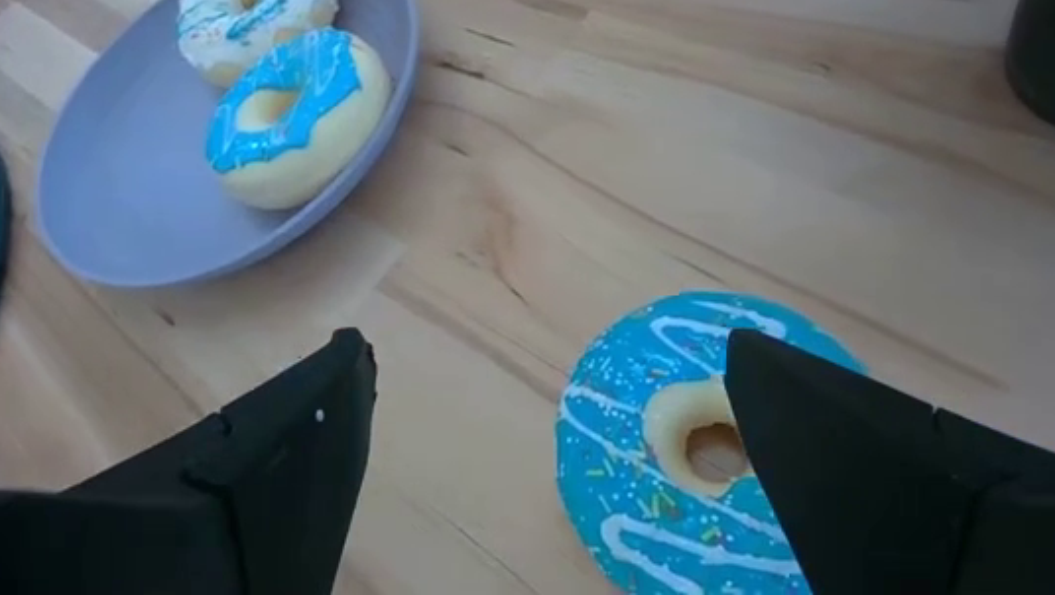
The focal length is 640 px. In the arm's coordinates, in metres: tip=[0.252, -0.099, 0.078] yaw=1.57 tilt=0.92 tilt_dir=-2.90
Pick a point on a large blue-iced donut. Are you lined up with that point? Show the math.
Large blue-iced donut: at (660, 475)
Spot straight below the gripper: (606, 439)
Offset right in the image ≈ 0.012 m
Offset up in the image ≈ -0.009 m
Image right, in the arm's axes = (cos(yaw), sin(yaw)) = (cos(1.57), sin(1.57)) = (0.001, 1.000)
Image up, in the arm's axes = (-sin(yaw), cos(yaw)) = (-1.000, 0.001)
Move = offset right · image right + offset up · image up = 0.012 · (0.001, 1.000) + (-0.009) · (-1.000, 0.001) = (0.009, 0.012) m
Goal = tip + move = (0.252, -0.099) + (0.009, 0.012) = (0.261, -0.087) m
Length of the move = √(0.009² + 0.012²) = 0.015 m
Lined up (within 0.02 m)? 0.015 < 0.02, so yes
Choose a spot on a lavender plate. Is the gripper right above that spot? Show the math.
Lavender plate: at (119, 199)
Spot straight below the gripper: (606, 439)
Offset right in the image ≈ -0.220 m
Offset up in the image ≈ 0.128 m
Image right, in the arm's axes = (cos(yaw), sin(yaw)) = (cos(1.57), sin(1.57)) = (0.001, 1.000)
Image up, in the arm's axes = (-sin(yaw), cos(yaw)) = (-1.000, 0.001)
Move = offset right · image right + offset up · image up = -0.220 · (0.001, 1.000) + 0.128 · (-1.000, 0.001) = (-0.128, -0.220) m
Goal = tip + move = (0.252, -0.099) + (-0.128, -0.220) = (0.124, -0.319) m
Length of the move = √((-0.128)² + (-0.220)²) = 0.255 m
Lined up (within 0.02 m)? 0.255 ≥ 0.02, so no
